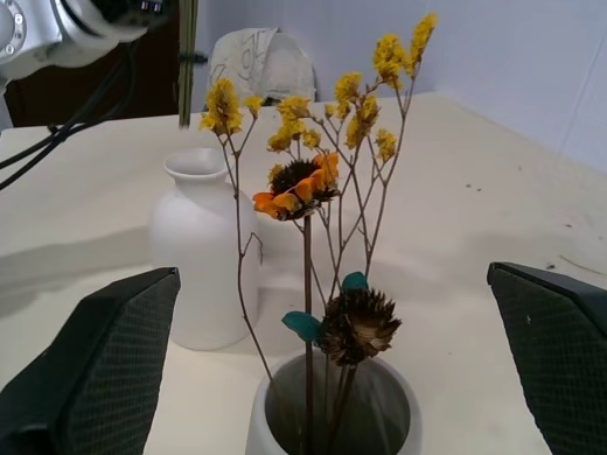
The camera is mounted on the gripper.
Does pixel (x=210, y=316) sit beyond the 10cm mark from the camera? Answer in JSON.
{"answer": true}

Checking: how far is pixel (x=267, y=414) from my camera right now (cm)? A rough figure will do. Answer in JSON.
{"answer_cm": 17}

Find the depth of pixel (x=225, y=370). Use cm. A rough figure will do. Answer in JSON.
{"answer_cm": 33}

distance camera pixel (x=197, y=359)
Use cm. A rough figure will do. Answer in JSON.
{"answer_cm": 34}

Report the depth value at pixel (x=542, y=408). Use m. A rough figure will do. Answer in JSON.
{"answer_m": 0.08}

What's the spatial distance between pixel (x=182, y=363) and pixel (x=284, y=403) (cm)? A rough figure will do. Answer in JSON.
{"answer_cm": 18}

